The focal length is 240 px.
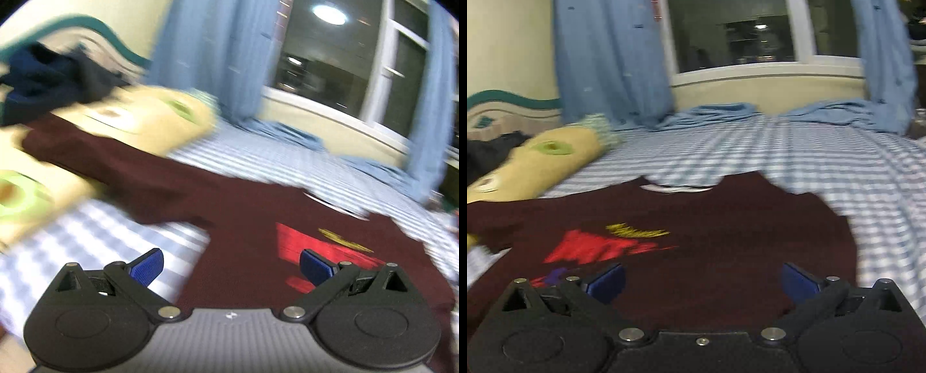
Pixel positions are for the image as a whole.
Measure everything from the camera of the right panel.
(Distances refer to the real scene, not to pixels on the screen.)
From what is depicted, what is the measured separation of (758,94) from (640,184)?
0.99m

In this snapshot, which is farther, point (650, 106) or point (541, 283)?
point (650, 106)

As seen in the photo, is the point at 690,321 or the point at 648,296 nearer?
the point at 690,321

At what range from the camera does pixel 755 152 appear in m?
0.69

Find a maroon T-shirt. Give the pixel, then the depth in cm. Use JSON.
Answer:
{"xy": [732, 235], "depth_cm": 32.4}

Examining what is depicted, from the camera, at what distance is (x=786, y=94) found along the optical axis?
3.955ft

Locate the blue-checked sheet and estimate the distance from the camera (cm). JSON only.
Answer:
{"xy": [861, 176], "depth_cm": 44.7}

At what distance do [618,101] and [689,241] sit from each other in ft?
4.59

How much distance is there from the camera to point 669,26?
1334mm

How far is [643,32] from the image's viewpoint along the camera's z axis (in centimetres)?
113.2

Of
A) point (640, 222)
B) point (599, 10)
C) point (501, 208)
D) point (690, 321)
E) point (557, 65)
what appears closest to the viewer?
point (690, 321)

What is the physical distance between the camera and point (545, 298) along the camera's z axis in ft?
0.23

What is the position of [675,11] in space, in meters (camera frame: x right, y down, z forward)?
(-0.150, -1.164, 1.292)

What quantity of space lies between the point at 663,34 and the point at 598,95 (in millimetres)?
606

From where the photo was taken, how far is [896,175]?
0.42 m

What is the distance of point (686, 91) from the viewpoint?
4.522 feet

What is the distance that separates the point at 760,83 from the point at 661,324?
1308 mm

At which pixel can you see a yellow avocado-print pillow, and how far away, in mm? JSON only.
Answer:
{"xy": [535, 167], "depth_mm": 689}

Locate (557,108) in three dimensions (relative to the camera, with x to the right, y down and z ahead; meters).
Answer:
(-1.053, -0.614, 1.556)

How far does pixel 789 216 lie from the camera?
320 mm
